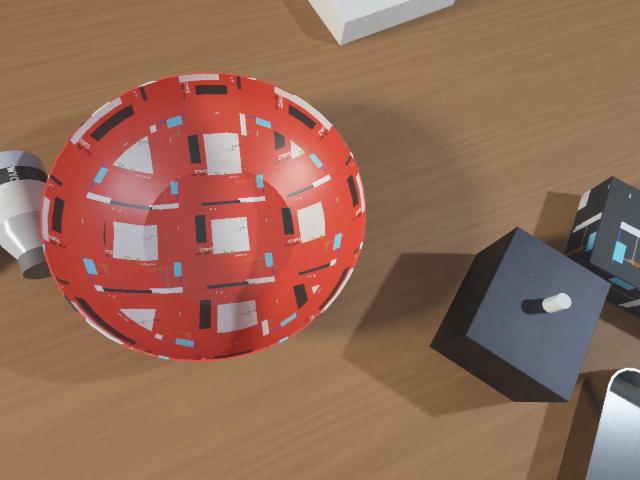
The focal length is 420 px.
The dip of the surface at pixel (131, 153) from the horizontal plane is 47°.
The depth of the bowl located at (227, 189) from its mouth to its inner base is 2.6 in.
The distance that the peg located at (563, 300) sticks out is 0.6 in.
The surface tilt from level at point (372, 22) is 90°.
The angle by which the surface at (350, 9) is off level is 0°.
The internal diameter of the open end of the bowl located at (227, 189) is 8.9 in.
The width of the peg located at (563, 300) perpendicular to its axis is 0.4 in.
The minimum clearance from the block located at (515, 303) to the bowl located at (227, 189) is 3.6 in.
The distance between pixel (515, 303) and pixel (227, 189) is 10.1 in.
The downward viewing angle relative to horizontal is 68°.
